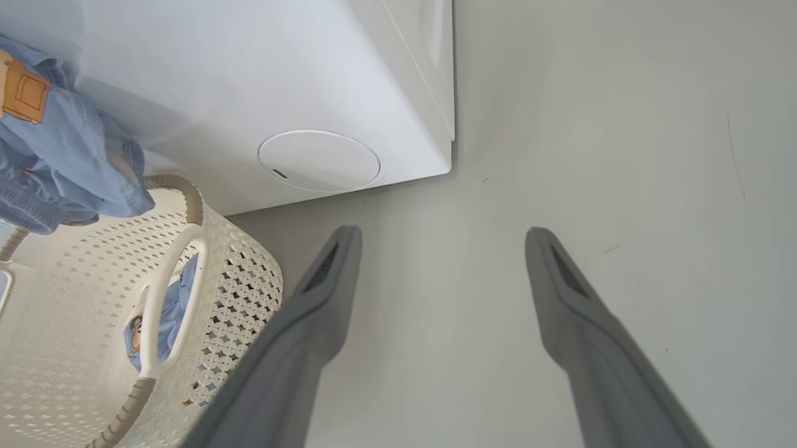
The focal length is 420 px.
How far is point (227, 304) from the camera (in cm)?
32.8
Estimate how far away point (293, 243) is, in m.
0.44
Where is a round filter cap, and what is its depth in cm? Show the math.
Pixel: (318, 160)
Edges: (256, 155), (380, 168)
Apparent size = √((380 - 256)² + (168 - 155)²) = 125 px
Actual size ≈ 10.8 cm
Depth = focal length · actual size / apparent size = 420 · 10.8 / 125 = 36.3 cm
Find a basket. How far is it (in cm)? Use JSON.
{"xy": [228, 306], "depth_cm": 32.8}
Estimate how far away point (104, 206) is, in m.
0.30
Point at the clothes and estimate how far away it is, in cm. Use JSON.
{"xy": [2, 120], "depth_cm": 25.9}
